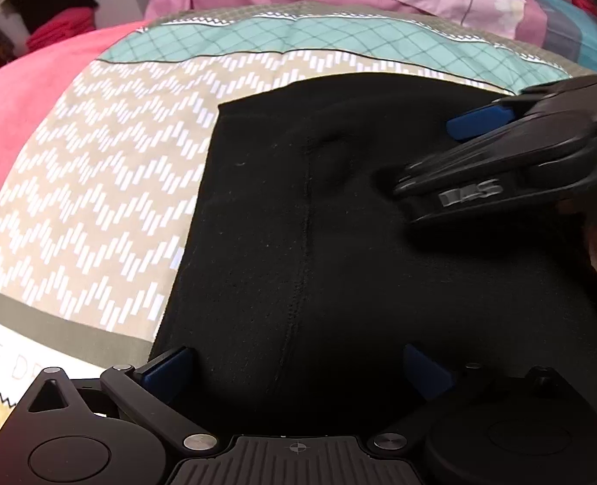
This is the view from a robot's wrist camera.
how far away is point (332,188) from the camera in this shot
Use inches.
7.4 in from the camera.
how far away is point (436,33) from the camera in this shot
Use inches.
11.1 in from the camera.
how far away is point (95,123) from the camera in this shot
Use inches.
9.7 in from the camera.
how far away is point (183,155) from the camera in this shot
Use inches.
9.0 in from the camera.
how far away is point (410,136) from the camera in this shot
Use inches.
8.1 in from the camera.
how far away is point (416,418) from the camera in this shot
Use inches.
2.7 in from the camera.
